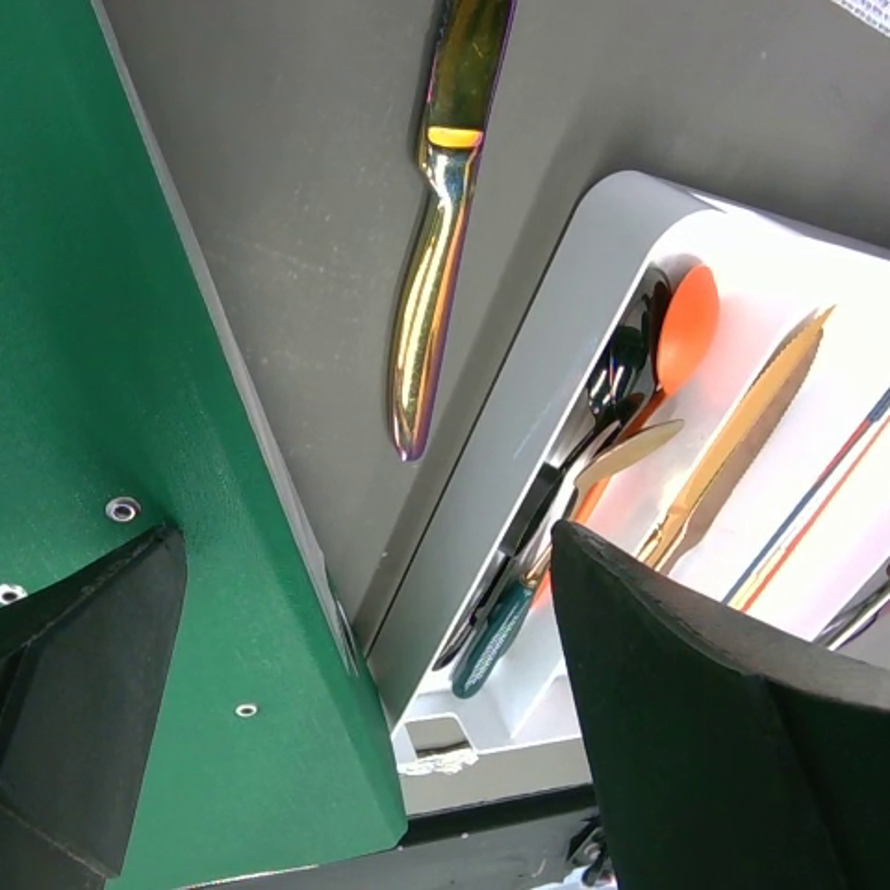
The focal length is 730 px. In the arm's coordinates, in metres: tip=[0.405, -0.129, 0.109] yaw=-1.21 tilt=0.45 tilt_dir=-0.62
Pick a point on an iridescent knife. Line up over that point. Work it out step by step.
Iridescent knife: at (471, 41)
Spot straight below the gripper: (255, 346)
Error right in the picture ≈ 0.061 m
Error up in the picture ≈ 0.079 m
Picture right, in the arm's axes = (cos(yaw), sin(yaw)) = (cos(-1.21), sin(-1.21)) = (0.353, -0.936)
Picture up, in the arm's axes = (-sin(yaw), cos(yaw)) = (0.936, 0.353)
Move = error right × picture right + error up × picture up = 0.061 × (0.353, -0.936) + 0.079 × (0.936, 0.353) = (0.095, -0.029) m
New position = tip + move = (0.405, -0.129) + (0.095, -0.029) = (0.500, -0.158) m
Length of the move = √(0.095² + (-0.029)²) = 0.099 m
Lined up to begin with (within 0.02 m)? 0.099 ≥ 0.02, so no
